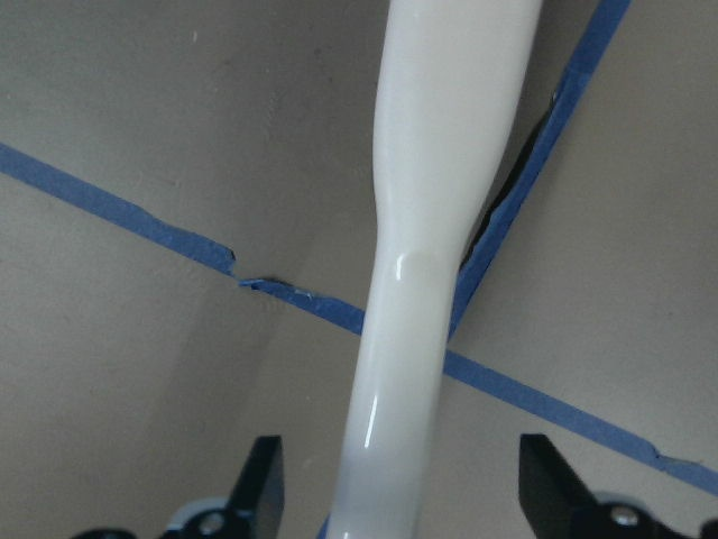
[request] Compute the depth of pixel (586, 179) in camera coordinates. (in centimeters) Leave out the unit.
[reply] 19.2
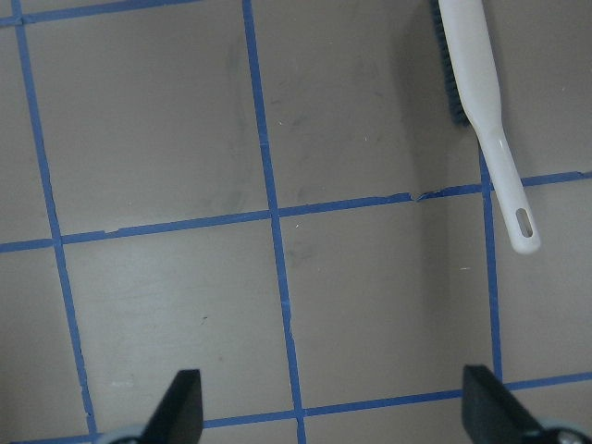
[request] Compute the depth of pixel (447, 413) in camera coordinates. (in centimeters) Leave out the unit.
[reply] 51.0
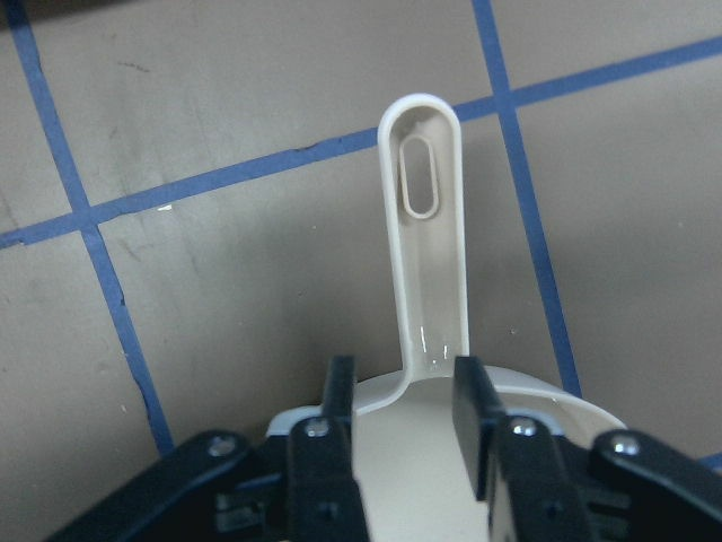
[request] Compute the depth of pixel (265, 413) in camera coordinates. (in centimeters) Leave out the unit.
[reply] 29.6
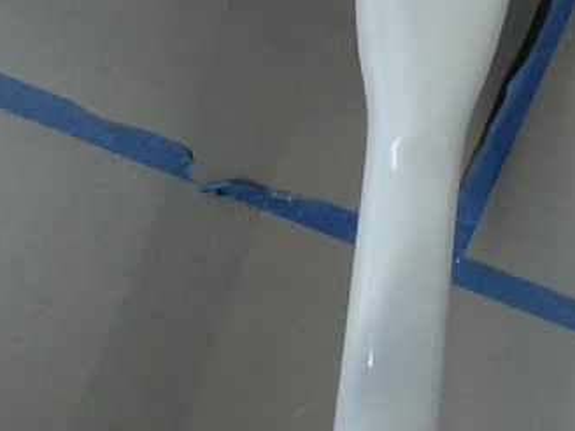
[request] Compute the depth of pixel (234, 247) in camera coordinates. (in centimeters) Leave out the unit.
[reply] 26.0
